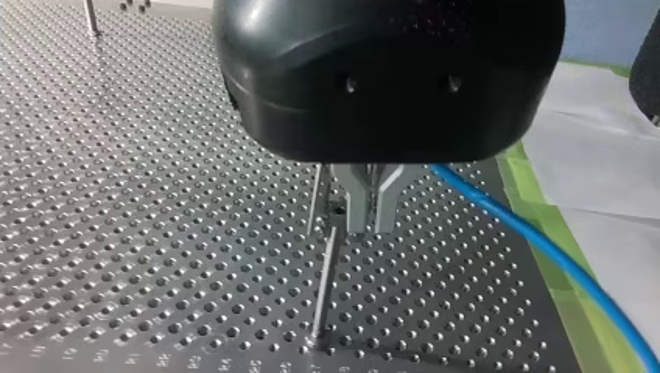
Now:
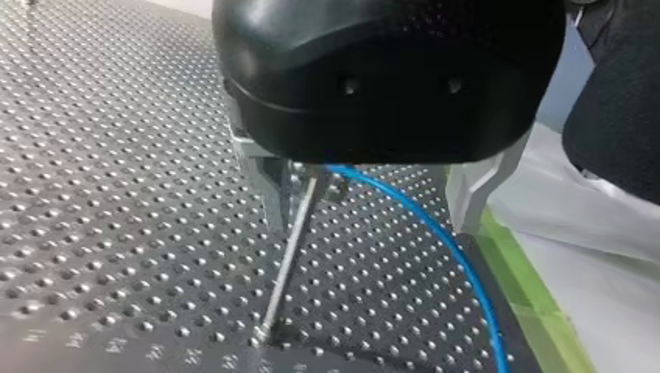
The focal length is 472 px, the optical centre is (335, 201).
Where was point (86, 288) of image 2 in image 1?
[167, 312]
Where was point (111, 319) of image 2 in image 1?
[189, 339]
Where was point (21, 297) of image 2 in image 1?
[120, 327]
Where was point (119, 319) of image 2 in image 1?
[194, 339]
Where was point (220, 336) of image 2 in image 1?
[276, 347]
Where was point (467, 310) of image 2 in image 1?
[504, 300]
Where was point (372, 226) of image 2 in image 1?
[414, 222]
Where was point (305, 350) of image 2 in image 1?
[349, 353]
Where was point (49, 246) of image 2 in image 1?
[136, 278]
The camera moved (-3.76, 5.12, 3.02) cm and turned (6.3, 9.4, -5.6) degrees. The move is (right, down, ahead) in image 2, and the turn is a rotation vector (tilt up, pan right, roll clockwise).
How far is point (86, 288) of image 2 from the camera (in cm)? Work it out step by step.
Match in image 1: (167, 312)
Lens distortion: small
Corrected for the turn = (167, 312) rotated by (-6.3, -9.4, 5.6) degrees = (52, 357)
Parallax in y = 357 - 288 = 69 px
Pixels from centre = 357 - 201 = 156 px
Depth = (focal length * move down - pixels from centre * move ahead) / parallax = (472 * 5.12 - 156 * 3.02) / 69 = (2416.64 - 471.12) / 69 = 1945.52 / 69 = 28.2 cm
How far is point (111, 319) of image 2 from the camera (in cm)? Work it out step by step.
Match in image 1: (189, 339)
Lens distortion: small
Corrected for the turn = (189, 339) rotated by (-6.3, -9.4, 5.6) degrees = (73, 389)
Parallax in y = 389 - 319 = 70 px
Pixels from centre = 389 - 201 = 188 px
Depth = (focal length * move down - pixels from centre * move ahead) / parallax = (472 * 5.12 - 188 * 3.02) / 70 = (2416.64 - 567.76) / 70 = 1848.88 / 70 = 26.4 cm
